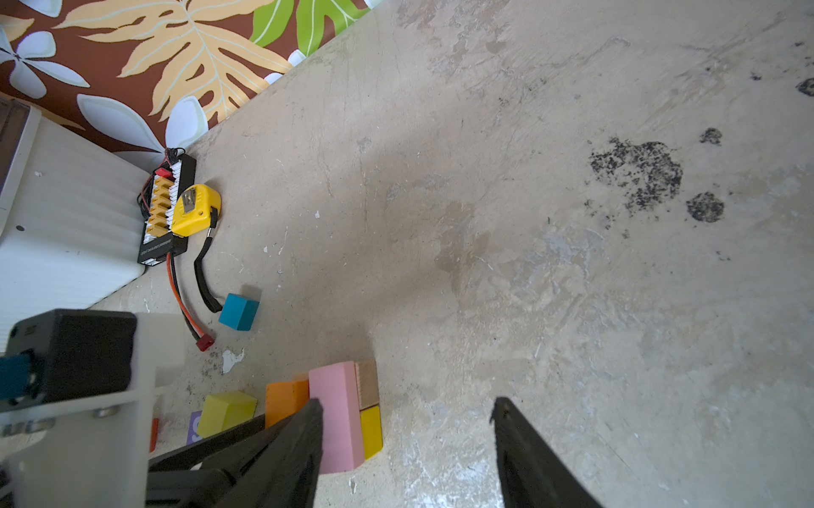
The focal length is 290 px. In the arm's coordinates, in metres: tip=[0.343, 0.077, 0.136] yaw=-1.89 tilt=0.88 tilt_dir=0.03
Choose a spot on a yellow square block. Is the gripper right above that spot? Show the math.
Yellow square block: at (227, 409)
Where the gripper would land: (471, 387)
Offset right in the image ≈ -0.198 m
Offset up in the image ≈ -0.017 m
Image right, in the arm's axes = (cos(yaw), sin(yaw)) = (cos(-1.89), sin(-1.89)) = (-0.314, -0.949)
Image up, in the arm's axes = (-sin(yaw), cos(yaw)) = (0.949, -0.314)
Move = offset right × image right + offset up × image up = -0.198 × (-0.314, -0.949) + (-0.017) × (0.949, -0.314) = (0.046, 0.193) m
New position = tip + move = (0.343, 0.077) + (0.046, 0.193) = (0.389, 0.270) m
Length of the move = √(0.046² + 0.193²) = 0.198 m
Lined up (within 0.02 m)? 0.198 ≥ 0.02, so no
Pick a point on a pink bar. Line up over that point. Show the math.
Pink bar: at (332, 382)
Where the gripper would land: (471, 387)
Offset right in the image ≈ -0.085 m
Offset up in the image ≈ 0.005 m
Image right, in the arm's axes = (cos(yaw), sin(yaw)) = (cos(-1.89), sin(-1.89)) = (-0.314, -0.949)
Image up, in the arm's axes = (-sin(yaw), cos(yaw)) = (0.949, -0.314)
Move = offset right × image right + offset up × image up = -0.085 × (-0.314, -0.949) + 0.005 × (0.949, -0.314) = (0.031, 0.079) m
New position = tip + move = (0.343, 0.077) + (0.031, 0.079) = (0.374, 0.156) m
Length of the move = √(0.031² + 0.079²) = 0.085 m
Already lined up (within 0.02 m)? 0.085 ≥ 0.02, so no
